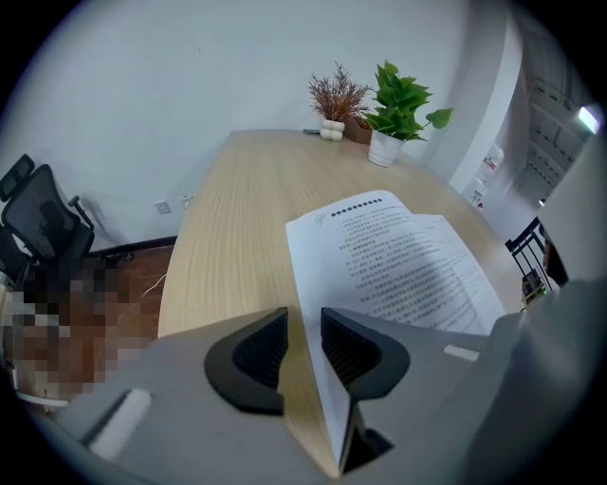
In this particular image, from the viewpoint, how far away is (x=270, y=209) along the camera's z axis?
19.4 centimetres

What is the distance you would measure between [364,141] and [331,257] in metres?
0.703

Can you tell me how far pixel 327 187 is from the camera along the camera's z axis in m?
0.254

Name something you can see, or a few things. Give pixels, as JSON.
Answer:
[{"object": "black office chair", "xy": [43, 219]}]

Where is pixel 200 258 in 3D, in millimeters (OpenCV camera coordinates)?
(-110, 20, 134)

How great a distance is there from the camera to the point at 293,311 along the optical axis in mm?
115

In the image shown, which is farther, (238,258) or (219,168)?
(219,168)

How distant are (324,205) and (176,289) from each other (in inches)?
8.48

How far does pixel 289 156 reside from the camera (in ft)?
1.101

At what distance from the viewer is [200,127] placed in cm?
47.0

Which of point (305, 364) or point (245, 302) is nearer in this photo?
point (305, 364)

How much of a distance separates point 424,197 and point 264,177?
408mm

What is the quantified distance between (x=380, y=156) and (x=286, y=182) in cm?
33.7

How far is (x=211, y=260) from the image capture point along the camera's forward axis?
0.441ft

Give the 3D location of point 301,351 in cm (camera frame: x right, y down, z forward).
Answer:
(-0.2, 8.8, 9.4)

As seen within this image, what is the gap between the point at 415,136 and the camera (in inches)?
12.19

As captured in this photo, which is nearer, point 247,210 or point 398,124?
point 247,210

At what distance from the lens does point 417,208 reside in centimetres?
26.0
